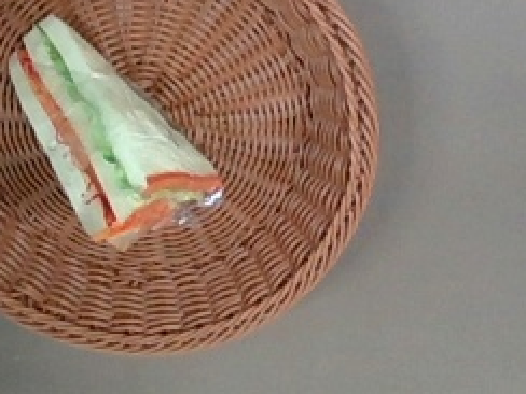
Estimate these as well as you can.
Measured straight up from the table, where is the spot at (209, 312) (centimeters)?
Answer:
4.4 cm.
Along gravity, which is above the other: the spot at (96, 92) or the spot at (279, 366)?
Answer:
The spot at (96, 92).
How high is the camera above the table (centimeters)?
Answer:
52.2 cm.
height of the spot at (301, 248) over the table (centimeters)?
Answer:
4.4 cm.
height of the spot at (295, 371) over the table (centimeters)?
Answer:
0.0 cm.
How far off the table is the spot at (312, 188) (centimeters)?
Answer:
2.5 cm.
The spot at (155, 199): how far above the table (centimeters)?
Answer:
11.9 cm.
